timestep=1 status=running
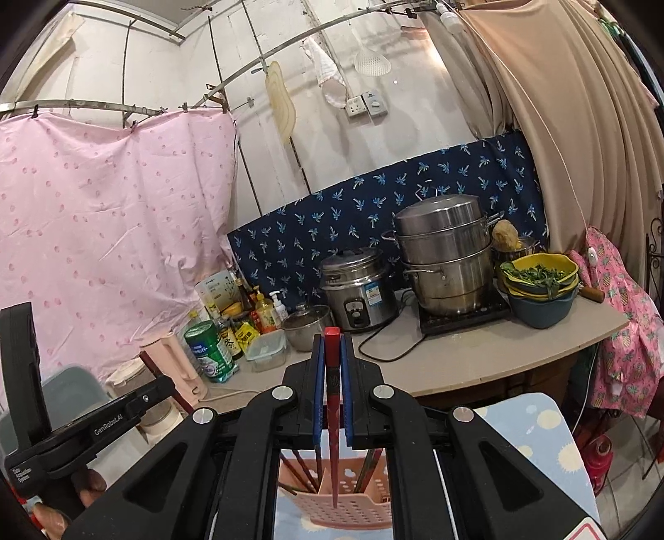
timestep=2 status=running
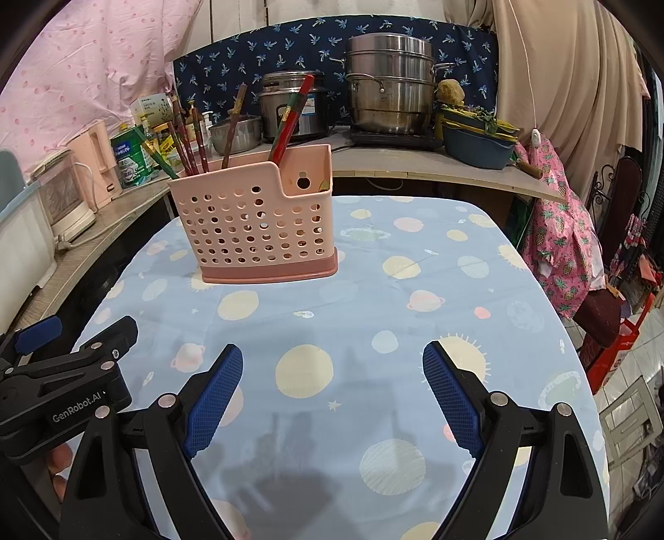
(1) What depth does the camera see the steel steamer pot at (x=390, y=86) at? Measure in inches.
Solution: Roughly 21 inches.
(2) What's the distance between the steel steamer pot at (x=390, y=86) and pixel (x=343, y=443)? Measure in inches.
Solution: Roughly 30 inches.
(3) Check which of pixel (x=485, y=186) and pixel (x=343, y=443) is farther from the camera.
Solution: Pixel (x=485, y=186).
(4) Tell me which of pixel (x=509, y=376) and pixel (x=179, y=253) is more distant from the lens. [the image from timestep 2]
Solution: Pixel (x=179, y=253).
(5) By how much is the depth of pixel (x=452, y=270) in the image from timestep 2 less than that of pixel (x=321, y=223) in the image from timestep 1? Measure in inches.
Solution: 31 inches.
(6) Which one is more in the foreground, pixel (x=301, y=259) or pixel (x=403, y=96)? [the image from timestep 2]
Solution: Pixel (x=301, y=259).
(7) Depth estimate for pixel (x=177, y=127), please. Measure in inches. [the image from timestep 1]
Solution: Roughly 34 inches.
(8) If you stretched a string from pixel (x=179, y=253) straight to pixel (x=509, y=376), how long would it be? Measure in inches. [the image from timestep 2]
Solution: Roughly 19 inches.
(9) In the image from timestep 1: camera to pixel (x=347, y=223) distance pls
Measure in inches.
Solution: Roughly 41 inches.
